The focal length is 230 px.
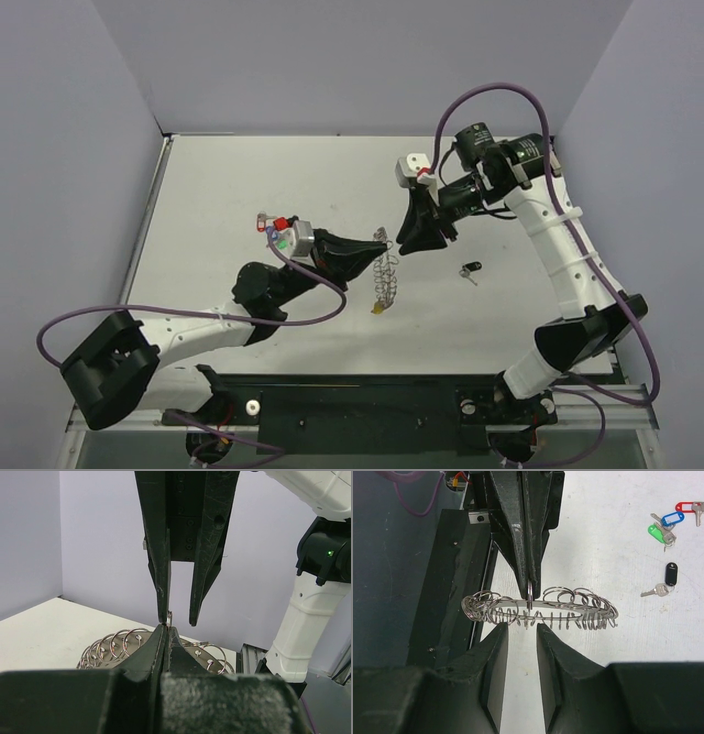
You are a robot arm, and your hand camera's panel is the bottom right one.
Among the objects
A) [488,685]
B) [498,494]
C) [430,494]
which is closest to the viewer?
[488,685]

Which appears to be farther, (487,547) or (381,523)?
(381,523)

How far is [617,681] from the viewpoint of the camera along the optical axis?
0.033m

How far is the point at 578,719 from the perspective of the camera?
0.165 ft

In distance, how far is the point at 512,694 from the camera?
44.0 centimetres

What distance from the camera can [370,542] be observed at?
0.548 m

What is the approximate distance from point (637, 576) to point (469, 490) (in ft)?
1.409

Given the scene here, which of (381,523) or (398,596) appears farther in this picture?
(381,523)

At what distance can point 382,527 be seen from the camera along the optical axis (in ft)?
1.811

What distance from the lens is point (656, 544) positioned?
0.461 metres

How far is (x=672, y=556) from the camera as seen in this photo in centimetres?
45.3

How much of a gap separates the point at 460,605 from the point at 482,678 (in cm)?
44.3

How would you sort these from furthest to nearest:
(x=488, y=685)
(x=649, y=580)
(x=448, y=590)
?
1. (x=448, y=590)
2. (x=649, y=580)
3. (x=488, y=685)

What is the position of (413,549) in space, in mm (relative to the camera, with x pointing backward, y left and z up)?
(-528, 272, 125)

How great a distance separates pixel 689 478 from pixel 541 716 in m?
0.579

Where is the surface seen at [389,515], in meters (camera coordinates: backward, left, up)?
(-0.556, 0.349, 0.218)

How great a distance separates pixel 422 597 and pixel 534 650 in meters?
0.275

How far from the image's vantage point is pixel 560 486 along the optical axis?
177 millimetres

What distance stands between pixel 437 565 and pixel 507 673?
28.5 cm

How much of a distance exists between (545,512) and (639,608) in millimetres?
367

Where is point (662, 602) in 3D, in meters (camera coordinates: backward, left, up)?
(-0.438, -0.261, -0.001)

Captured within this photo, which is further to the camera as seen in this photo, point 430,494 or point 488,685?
point 430,494

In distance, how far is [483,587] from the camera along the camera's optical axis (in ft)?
1.608
